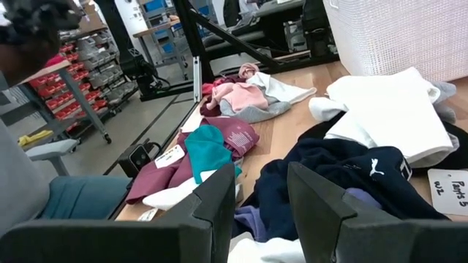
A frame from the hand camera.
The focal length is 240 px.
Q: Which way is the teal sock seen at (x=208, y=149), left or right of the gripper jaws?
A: left
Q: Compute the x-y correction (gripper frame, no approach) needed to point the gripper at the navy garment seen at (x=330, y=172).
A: 7.6 cm right / 5.5 cm down
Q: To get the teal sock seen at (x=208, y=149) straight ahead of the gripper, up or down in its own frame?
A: down
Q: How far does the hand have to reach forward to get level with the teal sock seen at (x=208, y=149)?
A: 24.2 cm
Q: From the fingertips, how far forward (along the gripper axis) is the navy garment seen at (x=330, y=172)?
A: 9.7 cm
